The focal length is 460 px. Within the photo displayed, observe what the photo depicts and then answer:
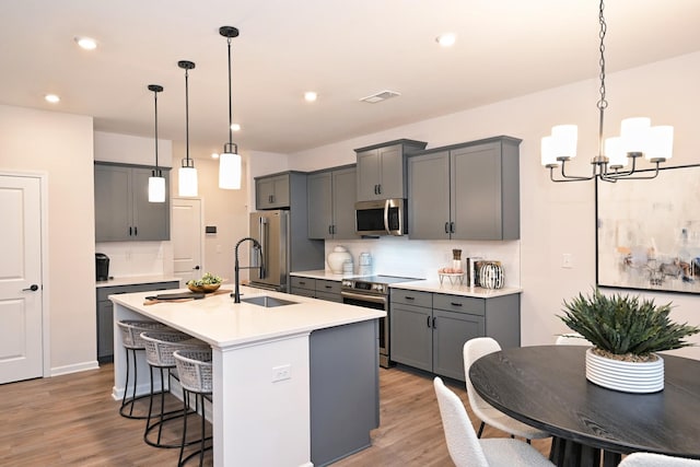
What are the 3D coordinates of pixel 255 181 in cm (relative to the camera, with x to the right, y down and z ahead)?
(-141, -78, 684)

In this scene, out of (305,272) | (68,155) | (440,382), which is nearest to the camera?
(440,382)

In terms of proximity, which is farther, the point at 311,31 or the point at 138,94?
the point at 138,94

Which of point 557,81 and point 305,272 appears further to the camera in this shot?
point 305,272

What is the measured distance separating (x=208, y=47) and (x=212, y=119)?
197 cm

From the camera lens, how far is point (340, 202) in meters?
5.84

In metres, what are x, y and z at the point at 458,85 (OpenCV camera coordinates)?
(0.92, -1.25, 3.87)

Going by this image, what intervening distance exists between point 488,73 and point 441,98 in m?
0.71

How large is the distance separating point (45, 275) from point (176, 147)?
2626mm

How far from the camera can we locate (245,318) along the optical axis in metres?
2.78

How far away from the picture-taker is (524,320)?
13.7 ft

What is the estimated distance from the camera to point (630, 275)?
3.49 m

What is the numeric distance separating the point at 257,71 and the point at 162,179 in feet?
3.64

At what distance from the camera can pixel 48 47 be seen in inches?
120

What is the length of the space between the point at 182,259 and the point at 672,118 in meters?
6.53

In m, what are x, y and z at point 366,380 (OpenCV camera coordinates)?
(0.11, 0.96, 3.01)

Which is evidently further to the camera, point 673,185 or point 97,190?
point 97,190

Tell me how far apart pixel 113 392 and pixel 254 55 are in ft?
10.3

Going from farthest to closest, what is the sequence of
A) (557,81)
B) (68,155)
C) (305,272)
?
(305,272) > (68,155) > (557,81)

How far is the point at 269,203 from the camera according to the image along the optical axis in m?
6.55

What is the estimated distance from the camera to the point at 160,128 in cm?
533

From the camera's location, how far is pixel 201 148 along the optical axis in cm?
654

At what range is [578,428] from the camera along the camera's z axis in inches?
59.4
